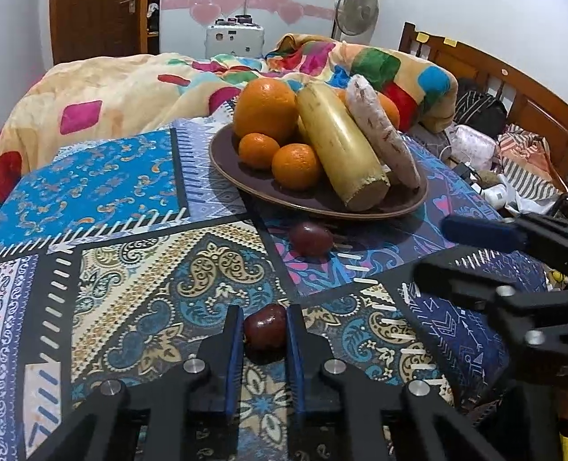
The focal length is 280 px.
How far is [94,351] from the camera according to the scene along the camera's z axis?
100mm

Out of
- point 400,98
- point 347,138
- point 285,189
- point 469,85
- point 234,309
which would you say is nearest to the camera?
point 234,309

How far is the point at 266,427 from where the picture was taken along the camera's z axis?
0.089 metres

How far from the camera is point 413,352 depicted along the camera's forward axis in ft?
0.396

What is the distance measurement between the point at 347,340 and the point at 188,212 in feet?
0.438

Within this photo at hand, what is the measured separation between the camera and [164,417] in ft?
0.170

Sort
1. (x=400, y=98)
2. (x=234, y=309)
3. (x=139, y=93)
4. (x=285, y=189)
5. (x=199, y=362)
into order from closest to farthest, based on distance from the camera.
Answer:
(x=199, y=362), (x=234, y=309), (x=285, y=189), (x=139, y=93), (x=400, y=98)

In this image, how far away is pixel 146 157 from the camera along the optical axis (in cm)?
23.8

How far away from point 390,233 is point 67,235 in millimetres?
237

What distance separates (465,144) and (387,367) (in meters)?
0.996

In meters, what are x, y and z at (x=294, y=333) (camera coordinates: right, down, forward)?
(0.004, 0.038, 0.096)

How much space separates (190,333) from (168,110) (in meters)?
0.457

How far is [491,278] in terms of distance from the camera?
93mm

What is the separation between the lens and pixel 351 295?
147mm

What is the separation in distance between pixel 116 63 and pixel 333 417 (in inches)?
37.11

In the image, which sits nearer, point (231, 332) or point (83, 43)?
point (231, 332)

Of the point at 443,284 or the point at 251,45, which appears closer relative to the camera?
the point at 443,284

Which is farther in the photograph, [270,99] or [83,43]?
[83,43]

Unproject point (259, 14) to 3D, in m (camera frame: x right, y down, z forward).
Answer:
(-0.148, -1.612, 1.582)

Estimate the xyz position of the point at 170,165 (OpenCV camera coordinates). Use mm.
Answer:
(-102, -61, 232)

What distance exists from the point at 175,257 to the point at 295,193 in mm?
97

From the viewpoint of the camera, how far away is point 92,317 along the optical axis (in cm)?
11.4

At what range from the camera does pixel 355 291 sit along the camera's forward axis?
0.490 ft
